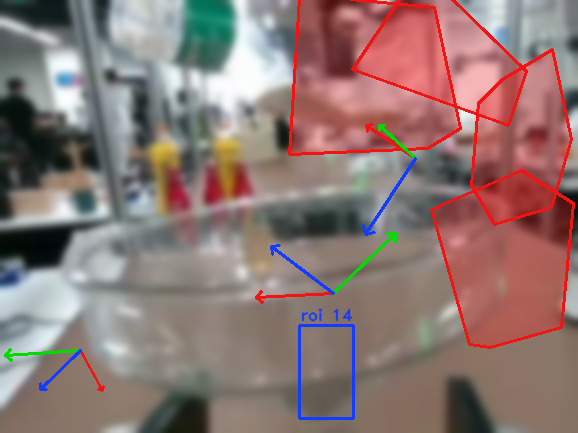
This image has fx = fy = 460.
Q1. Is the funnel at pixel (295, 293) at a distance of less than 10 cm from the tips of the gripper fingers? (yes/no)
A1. yes

